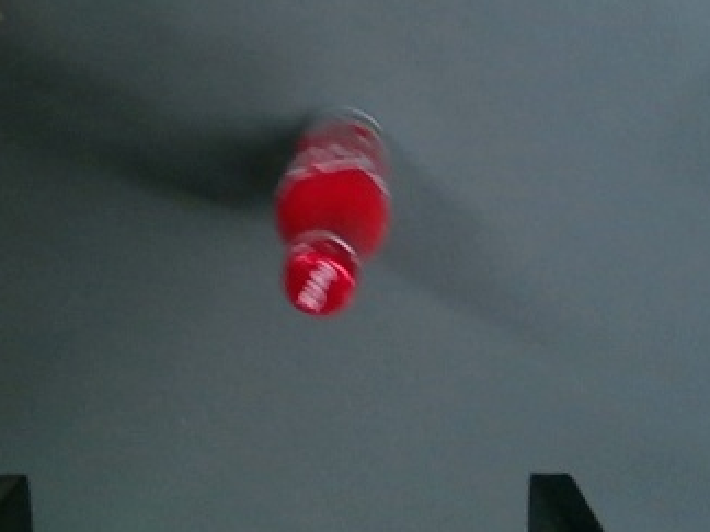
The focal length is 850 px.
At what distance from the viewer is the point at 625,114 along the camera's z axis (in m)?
0.483

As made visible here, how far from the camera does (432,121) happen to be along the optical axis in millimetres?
489

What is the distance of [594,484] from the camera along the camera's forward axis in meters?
0.584

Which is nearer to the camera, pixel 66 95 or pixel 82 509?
pixel 66 95

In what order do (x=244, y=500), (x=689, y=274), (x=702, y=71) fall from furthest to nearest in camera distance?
(x=244, y=500), (x=689, y=274), (x=702, y=71)

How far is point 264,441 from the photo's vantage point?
0.580 m

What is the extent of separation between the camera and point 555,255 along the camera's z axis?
1.703 feet

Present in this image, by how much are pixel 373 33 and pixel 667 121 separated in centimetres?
17.6

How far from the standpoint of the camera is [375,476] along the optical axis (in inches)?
23.14

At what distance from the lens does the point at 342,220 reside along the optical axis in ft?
1.153

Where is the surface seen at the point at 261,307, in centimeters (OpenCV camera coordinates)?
(-6.0, 2.6, 54.1)

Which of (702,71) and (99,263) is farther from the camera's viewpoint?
(99,263)

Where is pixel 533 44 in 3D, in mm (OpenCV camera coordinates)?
(100, -125, 470)

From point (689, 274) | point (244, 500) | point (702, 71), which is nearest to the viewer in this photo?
point (702, 71)

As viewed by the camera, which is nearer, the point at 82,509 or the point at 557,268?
the point at 557,268

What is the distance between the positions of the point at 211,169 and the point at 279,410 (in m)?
0.171

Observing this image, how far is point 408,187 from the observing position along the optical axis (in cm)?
50.6

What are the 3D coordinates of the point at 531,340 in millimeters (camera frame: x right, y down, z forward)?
(111, 46, 543)

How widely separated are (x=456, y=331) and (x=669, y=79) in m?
0.197

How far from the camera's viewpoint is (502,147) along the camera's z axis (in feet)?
1.620

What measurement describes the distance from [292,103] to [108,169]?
12.1 centimetres

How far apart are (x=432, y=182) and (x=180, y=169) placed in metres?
0.152

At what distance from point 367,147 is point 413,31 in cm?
8.1
